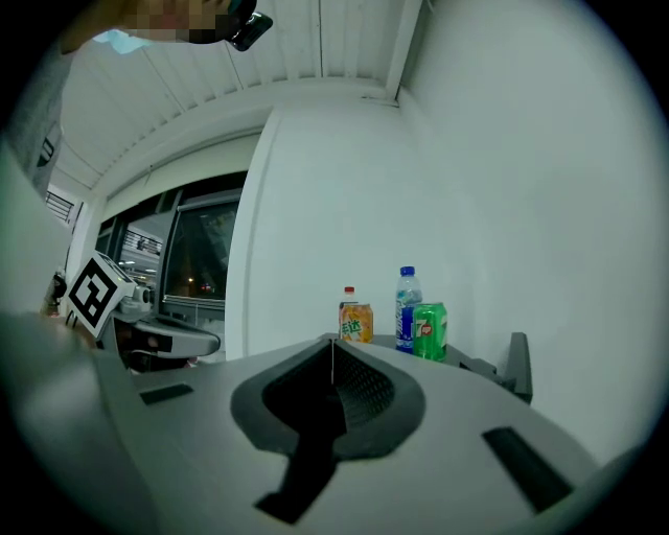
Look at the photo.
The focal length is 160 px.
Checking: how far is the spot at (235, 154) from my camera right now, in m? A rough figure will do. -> roughly 1.03 meters
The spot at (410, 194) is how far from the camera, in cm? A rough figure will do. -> roughly 70 centimeters
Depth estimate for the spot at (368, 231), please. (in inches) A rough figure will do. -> roughly 26 inches
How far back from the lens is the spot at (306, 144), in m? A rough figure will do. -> roughly 0.79 meters
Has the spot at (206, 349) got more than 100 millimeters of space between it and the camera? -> yes
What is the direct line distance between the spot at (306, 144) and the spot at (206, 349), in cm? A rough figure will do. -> roughly 103 centimeters
